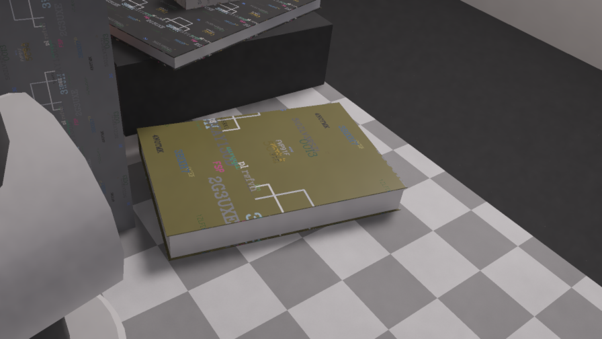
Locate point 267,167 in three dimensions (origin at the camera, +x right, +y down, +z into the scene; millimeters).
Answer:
(-29, -1, 446)

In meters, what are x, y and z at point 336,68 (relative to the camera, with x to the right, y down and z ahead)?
(0.145, -0.409, 2.133)

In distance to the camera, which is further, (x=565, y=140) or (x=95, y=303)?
(x=565, y=140)

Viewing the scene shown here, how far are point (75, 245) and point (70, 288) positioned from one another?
20 millimetres

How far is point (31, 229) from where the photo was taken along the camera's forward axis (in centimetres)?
19.9

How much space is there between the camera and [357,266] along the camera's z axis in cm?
40.6

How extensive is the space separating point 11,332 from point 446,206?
362mm

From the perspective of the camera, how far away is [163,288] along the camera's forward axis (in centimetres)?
37.2

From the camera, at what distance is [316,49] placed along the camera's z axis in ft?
1.899

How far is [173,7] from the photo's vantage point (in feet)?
1.734

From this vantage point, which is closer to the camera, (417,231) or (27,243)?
(27,243)

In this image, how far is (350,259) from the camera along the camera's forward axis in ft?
1.349

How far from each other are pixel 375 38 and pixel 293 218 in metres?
2.110

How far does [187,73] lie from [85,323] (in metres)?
0.267

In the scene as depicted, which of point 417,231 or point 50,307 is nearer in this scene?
point 50,307

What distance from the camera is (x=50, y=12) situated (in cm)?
28.9

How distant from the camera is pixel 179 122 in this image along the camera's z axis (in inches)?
20.78
